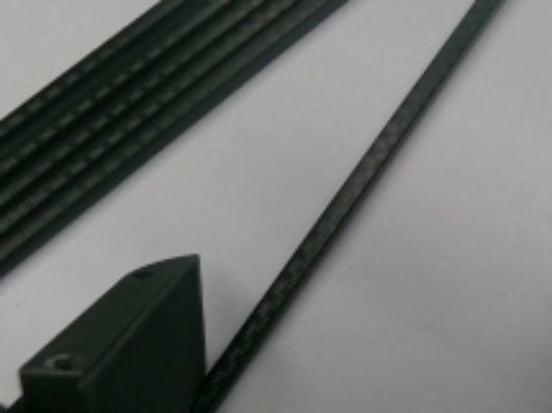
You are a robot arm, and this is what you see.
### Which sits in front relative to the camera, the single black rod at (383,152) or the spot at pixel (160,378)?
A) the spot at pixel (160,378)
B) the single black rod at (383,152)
A)

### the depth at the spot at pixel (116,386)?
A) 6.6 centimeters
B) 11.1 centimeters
A)

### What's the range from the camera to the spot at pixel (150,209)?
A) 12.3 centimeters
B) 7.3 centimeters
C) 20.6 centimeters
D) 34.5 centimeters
A)

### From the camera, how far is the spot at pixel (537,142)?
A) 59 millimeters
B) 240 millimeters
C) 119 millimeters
C)

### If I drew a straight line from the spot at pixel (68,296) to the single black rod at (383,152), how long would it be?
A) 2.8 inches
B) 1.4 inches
A)

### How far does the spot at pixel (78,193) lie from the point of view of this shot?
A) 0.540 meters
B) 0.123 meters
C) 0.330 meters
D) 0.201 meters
B)

